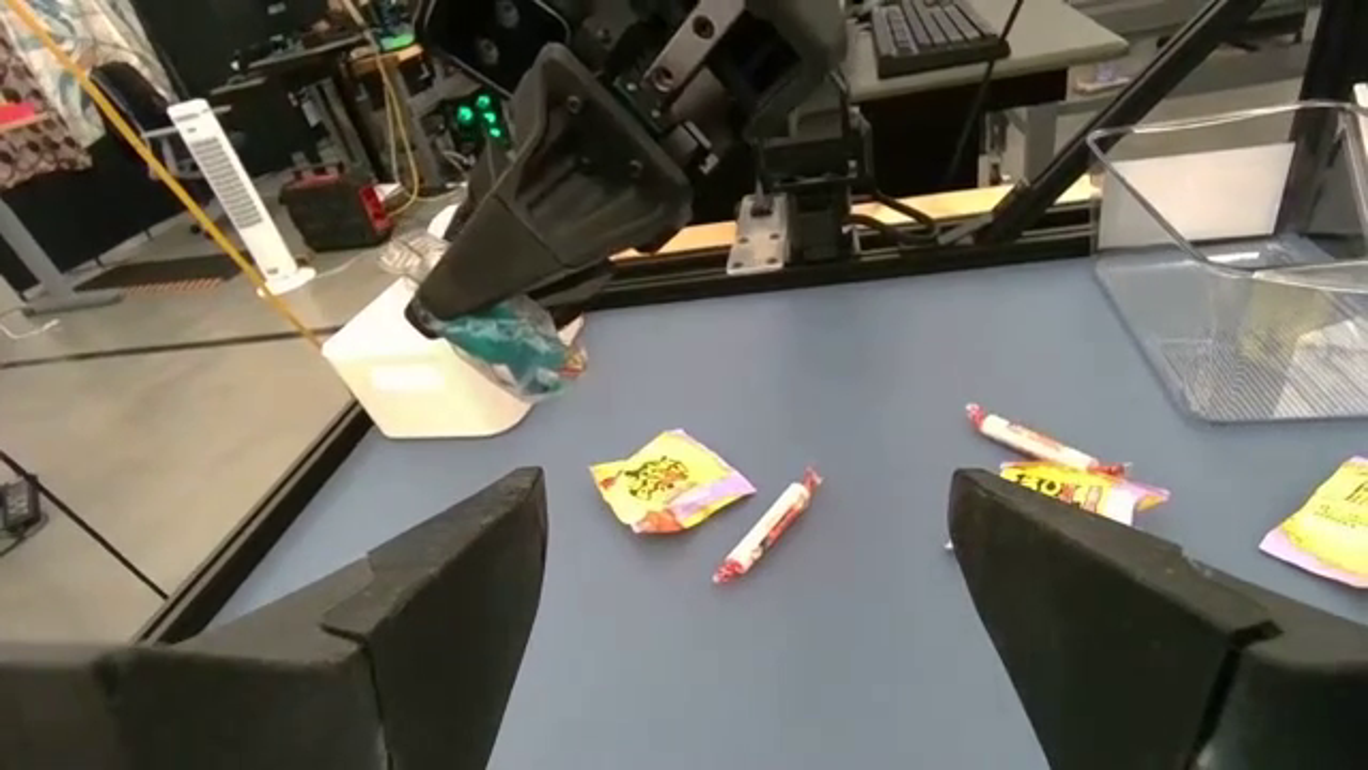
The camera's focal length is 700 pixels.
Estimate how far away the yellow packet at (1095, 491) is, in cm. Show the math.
True span ≈ 7.1 cm
Edges: (1004, 465), (1151, 508)
Span in the image = √((1151 - 1004)² + (508 - 465)²) = 153 px
Depth = focal length · true span / span in the image = 700 · 7.1 / 153 = 32.5 cm
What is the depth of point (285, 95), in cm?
362.4
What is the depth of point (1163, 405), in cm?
39.2
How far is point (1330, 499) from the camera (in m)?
0.31
